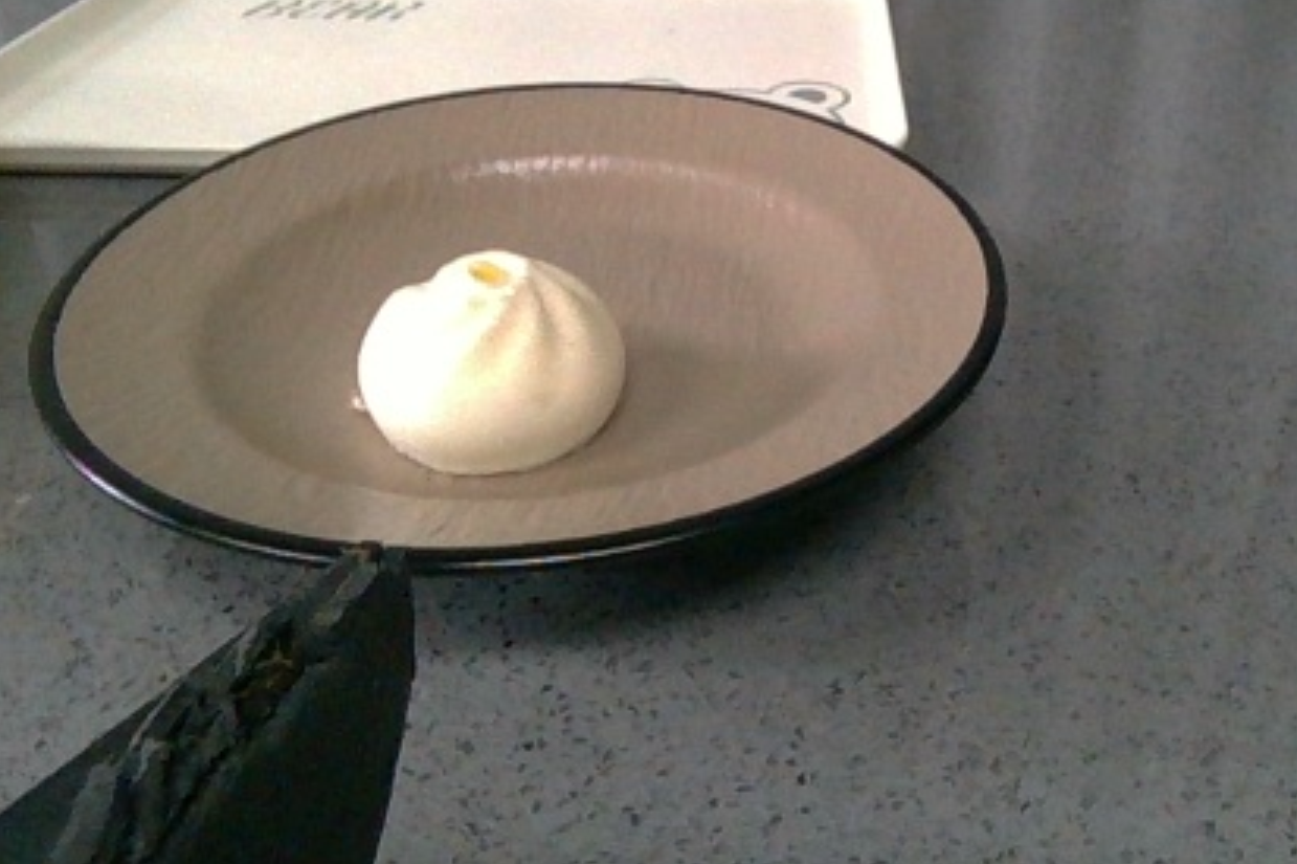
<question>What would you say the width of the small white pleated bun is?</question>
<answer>About 5.6 cm</answer>
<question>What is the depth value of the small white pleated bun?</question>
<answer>About 26.0 cm</answer>
